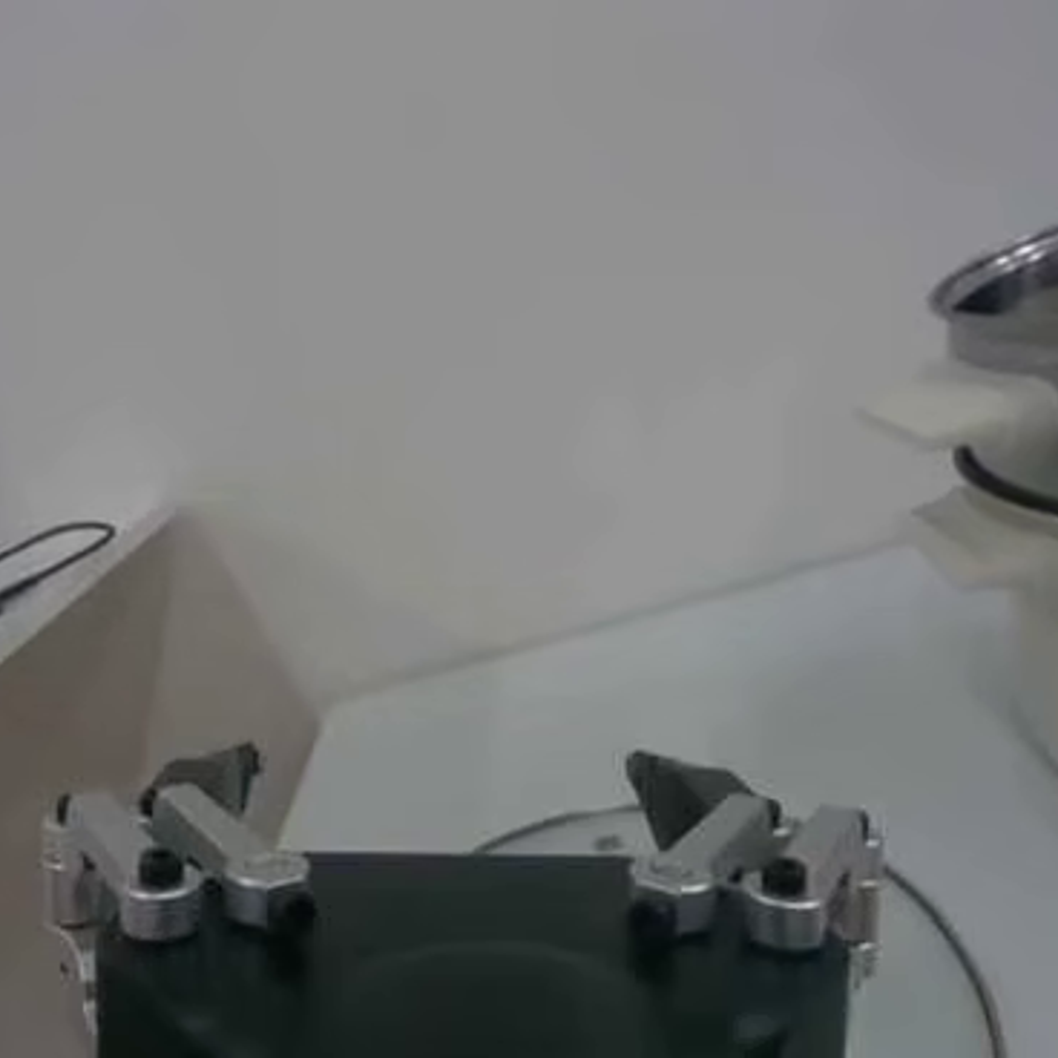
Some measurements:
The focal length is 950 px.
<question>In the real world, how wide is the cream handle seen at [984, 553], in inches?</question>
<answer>1.3 inches wide.</answer>
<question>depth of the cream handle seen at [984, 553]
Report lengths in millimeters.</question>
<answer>Depth: 378 millimeters.</answer>
